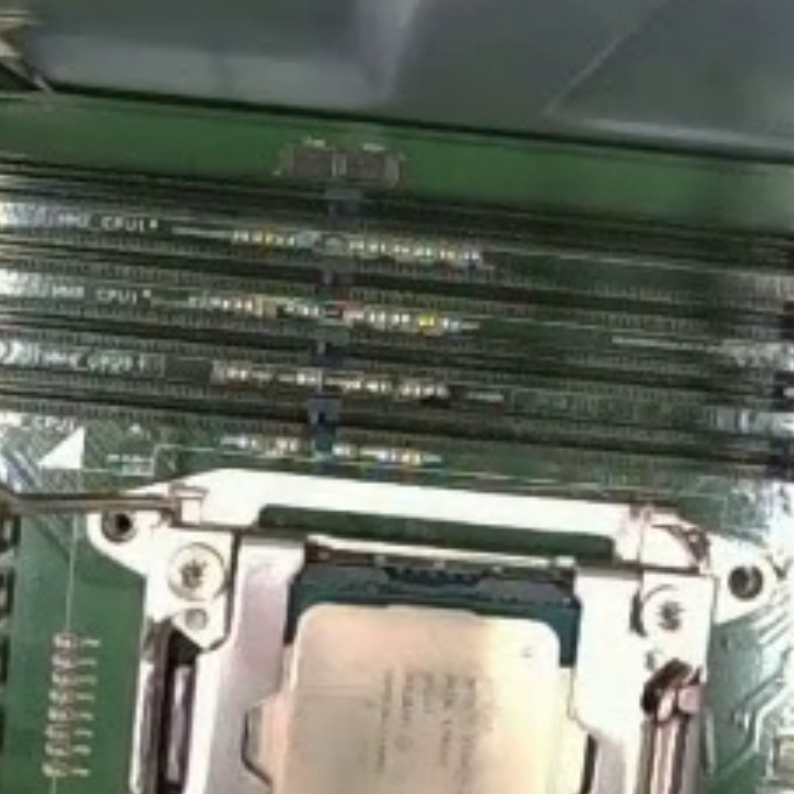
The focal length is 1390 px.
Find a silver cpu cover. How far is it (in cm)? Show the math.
Position in the image: (369, 655)
Endpoints: (136, 710), (697, 761)
Span in the image = √((697 − 136)² + (761 − 710)²) = 563 px
Real span ≈ 8.3 cm
Depth = focal length × real span / span in the image = 1390 × 8.3 / 563 = 20.5 cm
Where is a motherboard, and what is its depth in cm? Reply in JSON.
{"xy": [8, 519], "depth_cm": 20.4}
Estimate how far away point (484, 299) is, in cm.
20.5
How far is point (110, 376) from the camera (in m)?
0.205
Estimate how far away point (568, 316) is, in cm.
20.6
